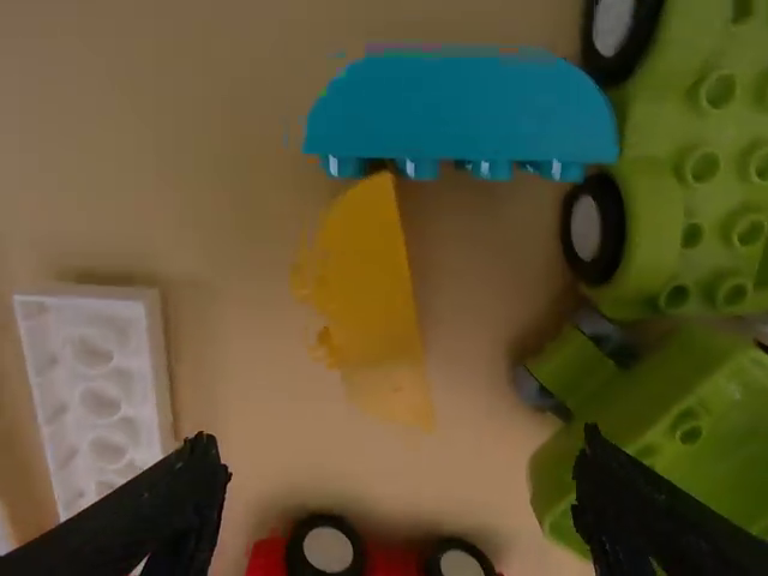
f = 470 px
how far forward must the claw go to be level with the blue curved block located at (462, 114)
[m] 0.032 meters
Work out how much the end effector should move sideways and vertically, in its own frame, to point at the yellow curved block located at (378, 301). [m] left: 0.004 meters / up: 0.022 meters
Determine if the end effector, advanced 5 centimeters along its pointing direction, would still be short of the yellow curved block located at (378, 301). no
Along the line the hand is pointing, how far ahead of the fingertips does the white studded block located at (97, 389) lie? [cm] 4.0 centimeters
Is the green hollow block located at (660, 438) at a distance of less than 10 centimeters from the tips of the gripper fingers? yes
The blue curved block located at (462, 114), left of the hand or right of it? right
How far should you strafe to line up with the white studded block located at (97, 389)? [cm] left: 8.8 centimeters
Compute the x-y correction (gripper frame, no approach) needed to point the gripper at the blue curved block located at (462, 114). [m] right: 0.014 meters / up: 0.063 meters
